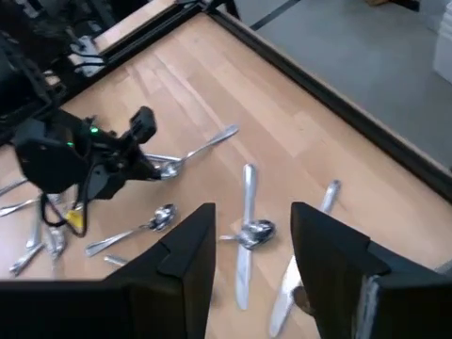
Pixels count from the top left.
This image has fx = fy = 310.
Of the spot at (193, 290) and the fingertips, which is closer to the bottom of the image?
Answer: the spot at (193, 290)
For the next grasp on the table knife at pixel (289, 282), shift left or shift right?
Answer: right
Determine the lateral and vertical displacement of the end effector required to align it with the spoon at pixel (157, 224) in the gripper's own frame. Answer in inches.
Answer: left 4.6, down 7.8
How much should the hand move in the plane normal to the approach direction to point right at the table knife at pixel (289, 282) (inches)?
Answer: right 2.8, down 8.6
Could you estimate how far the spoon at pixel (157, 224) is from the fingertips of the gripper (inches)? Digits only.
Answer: 15.6
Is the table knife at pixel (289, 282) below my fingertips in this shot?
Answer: yes
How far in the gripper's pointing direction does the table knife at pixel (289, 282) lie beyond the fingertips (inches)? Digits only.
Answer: 8.6
